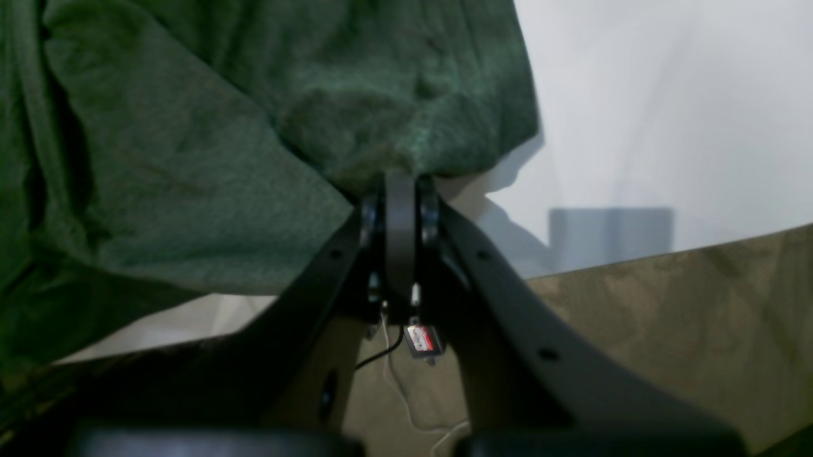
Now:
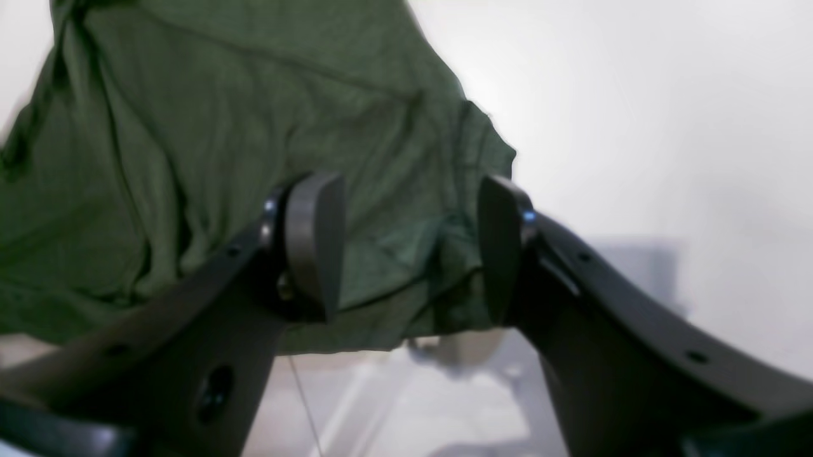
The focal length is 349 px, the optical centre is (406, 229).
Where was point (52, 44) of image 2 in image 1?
out of view
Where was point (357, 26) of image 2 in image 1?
out of view
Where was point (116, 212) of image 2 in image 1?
out of view
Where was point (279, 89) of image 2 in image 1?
out of view
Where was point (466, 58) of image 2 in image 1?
out of view
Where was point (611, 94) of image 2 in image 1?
out of view
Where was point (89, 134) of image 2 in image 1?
out of view
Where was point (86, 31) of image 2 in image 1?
out of view
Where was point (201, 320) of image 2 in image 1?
on the gripper
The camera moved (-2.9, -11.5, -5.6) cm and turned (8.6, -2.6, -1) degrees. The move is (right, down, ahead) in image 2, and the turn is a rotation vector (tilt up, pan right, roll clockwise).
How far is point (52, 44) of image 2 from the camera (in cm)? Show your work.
Match in image 1: out of view, so can't triangulate
Depth by eye ≈ 28.7 cm
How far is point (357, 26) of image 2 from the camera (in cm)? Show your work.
Match in image 1: out of view, so can't triangulate
Depth by eye ≈ 20.2 cm
